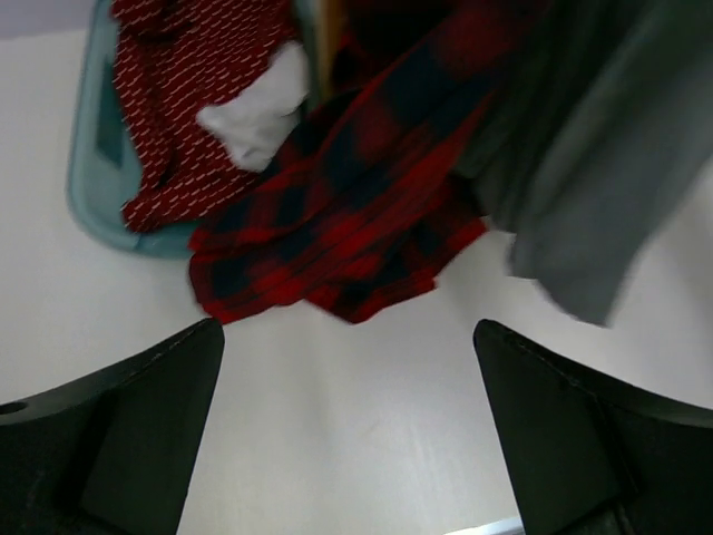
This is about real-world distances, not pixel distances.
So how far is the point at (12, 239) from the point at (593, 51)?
The distance from the point at (12, 239) to the point at (593, 51) is 23.6in.
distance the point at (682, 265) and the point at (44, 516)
The Euclidean distance from the point at (682, 265) to the point at (44, 516) measures 25.8in.
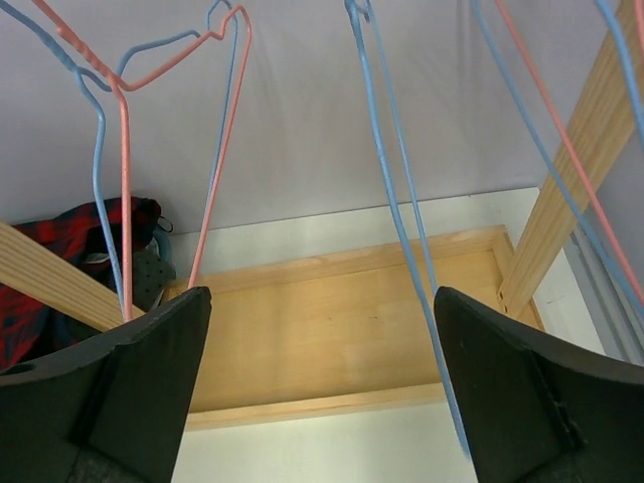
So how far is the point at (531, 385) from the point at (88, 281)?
The distance from the point at (531, 385) to the point at (88, 281) is 19.1in.
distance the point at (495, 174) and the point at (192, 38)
The Euclidean distance from the point at (495, 174) to the point at (192, 38) measures 19.8in.
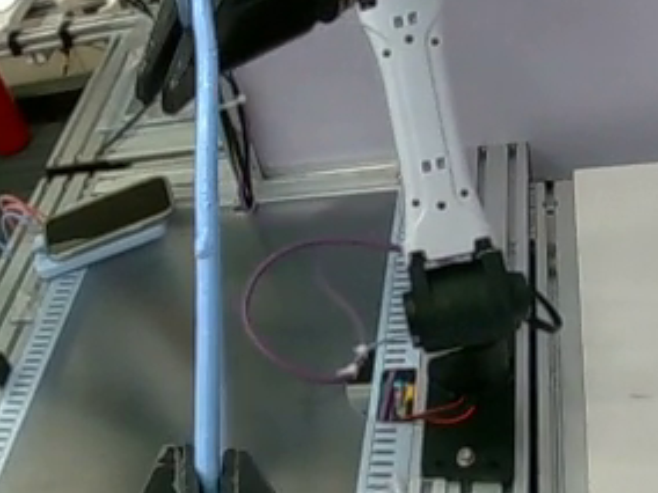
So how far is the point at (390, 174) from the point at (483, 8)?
The distance from the point at (390, 174) to the point at (483, 8) is 7.6in.
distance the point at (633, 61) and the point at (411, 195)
The Euclidean distance from the point at (633, 61) to the point at (411, 195) measures 14.1in.
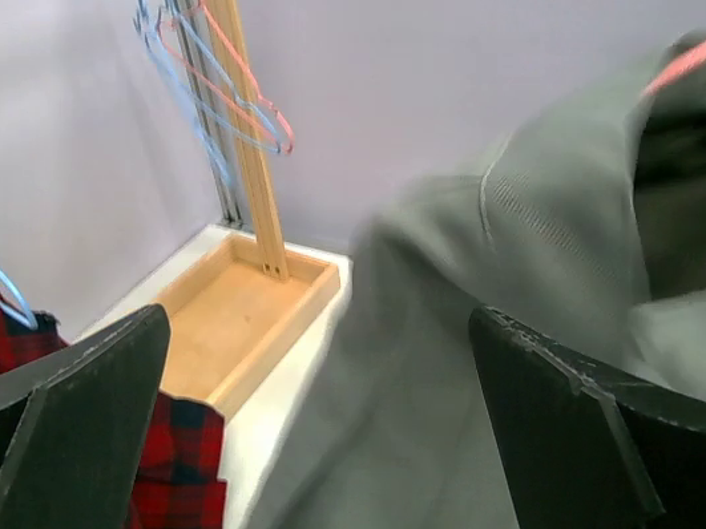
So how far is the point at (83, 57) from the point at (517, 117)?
The distance from the point at (83, 57) to the point at (517, 117) is 25.5in.
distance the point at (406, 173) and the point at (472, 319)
The Euclidean distance from the point at (406, 173) to the point at (472, 319) measures 29.9in.
